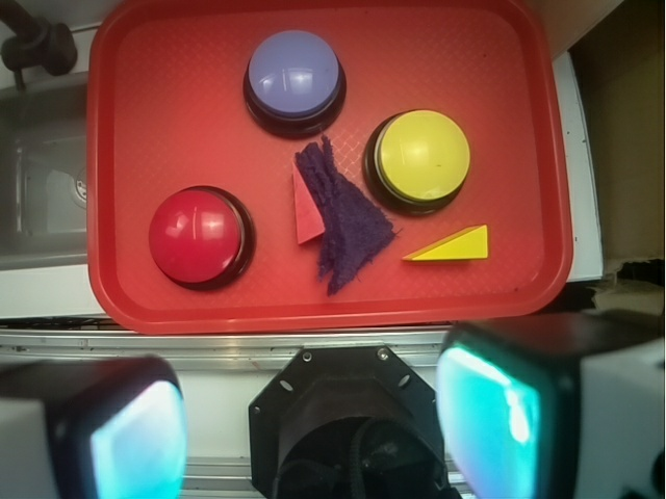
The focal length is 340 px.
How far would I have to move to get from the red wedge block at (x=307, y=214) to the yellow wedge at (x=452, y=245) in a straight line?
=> approximately 11.3cm
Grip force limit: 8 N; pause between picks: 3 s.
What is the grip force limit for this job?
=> 8 N
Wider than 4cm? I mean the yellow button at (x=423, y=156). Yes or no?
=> yes
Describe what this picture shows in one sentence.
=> A gripper's camera looks down on a tray that holds three round dome-topped buttons, two wedge-shaped blocks and a piece of dark purple cloth, with part of a sink beside it.
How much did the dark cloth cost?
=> Can't tell from the photo.
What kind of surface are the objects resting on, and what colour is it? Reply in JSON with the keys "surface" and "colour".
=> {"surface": "tray", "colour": "red"}
